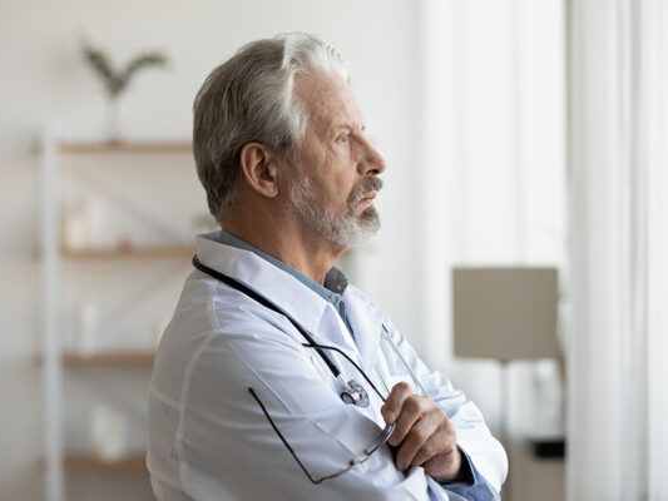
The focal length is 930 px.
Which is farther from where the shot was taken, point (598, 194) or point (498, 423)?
point (498, 423)

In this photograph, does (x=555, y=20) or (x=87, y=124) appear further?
(x=87, y=124)

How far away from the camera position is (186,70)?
13.6 ft

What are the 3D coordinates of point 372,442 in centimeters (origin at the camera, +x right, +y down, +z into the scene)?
(5, 24, 114)

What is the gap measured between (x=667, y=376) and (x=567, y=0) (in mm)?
1143

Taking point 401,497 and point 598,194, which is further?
point 598,194

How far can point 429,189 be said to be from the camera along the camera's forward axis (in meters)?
3.82

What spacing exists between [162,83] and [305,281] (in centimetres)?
293

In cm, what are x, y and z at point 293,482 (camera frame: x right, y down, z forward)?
(-5, 28, 111)

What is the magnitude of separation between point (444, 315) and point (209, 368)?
2.52m

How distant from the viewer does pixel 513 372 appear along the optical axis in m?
3.14

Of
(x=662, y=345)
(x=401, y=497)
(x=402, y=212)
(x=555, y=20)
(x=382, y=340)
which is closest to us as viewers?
(x=401, y=497)

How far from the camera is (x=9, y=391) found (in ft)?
13.7

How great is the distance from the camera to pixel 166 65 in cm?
412

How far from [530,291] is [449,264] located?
1098 mm

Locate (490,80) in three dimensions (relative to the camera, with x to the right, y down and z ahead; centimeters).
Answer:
(55, -60, 327)

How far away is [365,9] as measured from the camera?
4147mm

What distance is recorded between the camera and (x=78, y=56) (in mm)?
4153

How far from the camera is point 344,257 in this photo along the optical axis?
4109 millimetres

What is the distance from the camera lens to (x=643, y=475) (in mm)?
2006

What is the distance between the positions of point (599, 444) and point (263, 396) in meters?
1.25

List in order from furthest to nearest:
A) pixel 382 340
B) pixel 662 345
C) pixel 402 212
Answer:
pixel 402 212 → pixel 662 345 → pixel 382 340

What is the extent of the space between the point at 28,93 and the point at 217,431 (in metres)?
3.38
